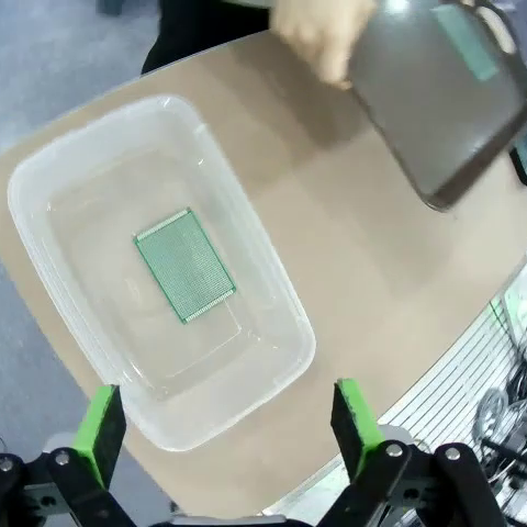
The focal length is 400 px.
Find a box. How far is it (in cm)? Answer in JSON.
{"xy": [299, 331], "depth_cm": 41.7}
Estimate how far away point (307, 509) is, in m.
0.630
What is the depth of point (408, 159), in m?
0.368
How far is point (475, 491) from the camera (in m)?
0.074
